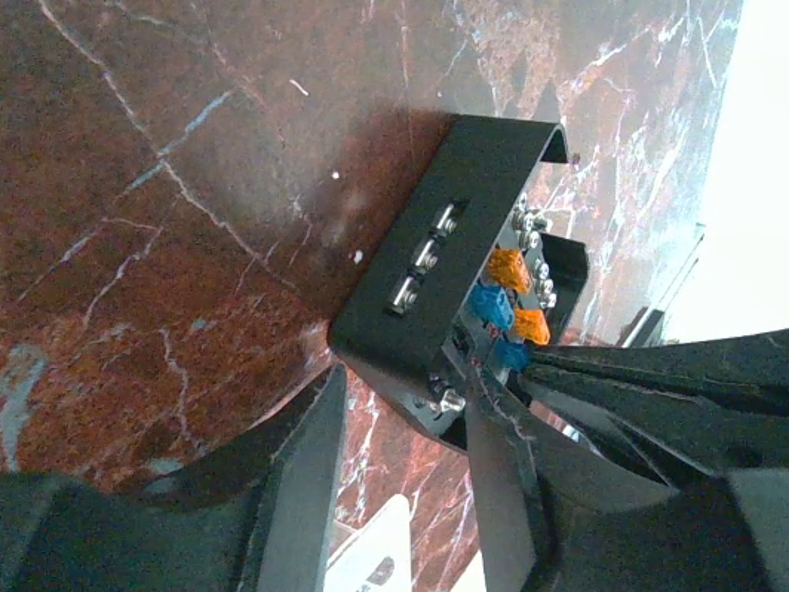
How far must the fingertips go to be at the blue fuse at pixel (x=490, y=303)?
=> 3.7 centimetres
